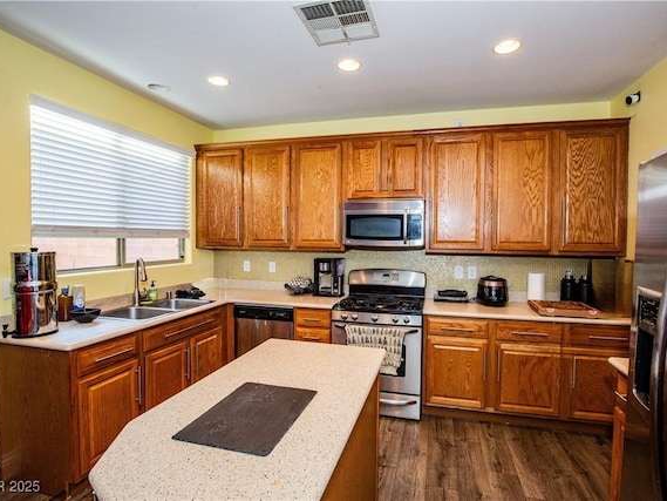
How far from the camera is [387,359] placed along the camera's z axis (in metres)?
2.75

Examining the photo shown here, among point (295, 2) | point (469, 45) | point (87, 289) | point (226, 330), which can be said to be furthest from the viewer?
point (226, 330)

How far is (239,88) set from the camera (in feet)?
9.17

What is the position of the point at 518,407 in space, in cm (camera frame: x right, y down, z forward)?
(142, 120, 261)

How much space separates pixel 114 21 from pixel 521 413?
12.0 feet

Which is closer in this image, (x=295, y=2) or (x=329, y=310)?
(x=295, y=2)

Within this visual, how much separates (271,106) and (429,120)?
1471mm

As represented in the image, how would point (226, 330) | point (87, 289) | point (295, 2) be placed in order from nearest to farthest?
point (295, 2) → point (87, 289) → point (226, 330)

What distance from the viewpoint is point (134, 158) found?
3017mm

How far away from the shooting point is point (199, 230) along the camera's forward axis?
3701 mm

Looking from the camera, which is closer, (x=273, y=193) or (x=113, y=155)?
(x=113, y=155)

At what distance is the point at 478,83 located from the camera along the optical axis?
2.60 meters

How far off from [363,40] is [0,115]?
2.13 m

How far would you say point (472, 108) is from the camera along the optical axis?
311cm

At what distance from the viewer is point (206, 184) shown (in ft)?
12.0

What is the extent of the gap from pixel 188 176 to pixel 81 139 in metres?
1.11

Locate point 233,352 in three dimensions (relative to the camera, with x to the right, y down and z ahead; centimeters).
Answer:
(-90, 93, 325)

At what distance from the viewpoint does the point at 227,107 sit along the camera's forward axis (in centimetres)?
322

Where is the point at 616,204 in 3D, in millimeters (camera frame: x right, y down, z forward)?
(2215, -358, 2645)

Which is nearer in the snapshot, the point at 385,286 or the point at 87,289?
the point at 87,289

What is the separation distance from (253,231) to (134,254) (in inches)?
40.9

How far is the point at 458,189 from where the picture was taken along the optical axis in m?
2.96

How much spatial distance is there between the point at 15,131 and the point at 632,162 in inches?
165
